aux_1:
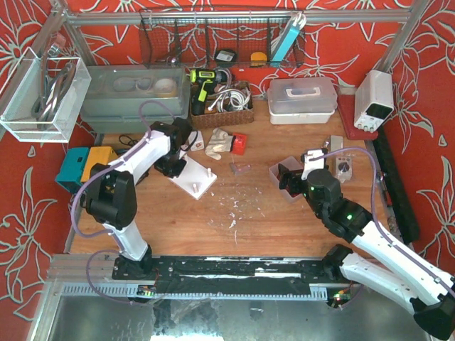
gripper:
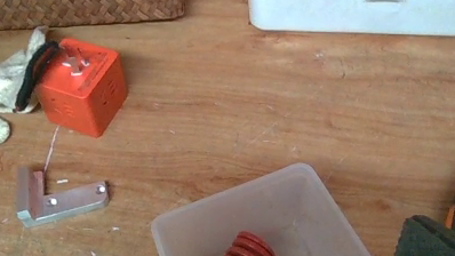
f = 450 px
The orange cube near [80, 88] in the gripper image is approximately 7.8 cm in width.
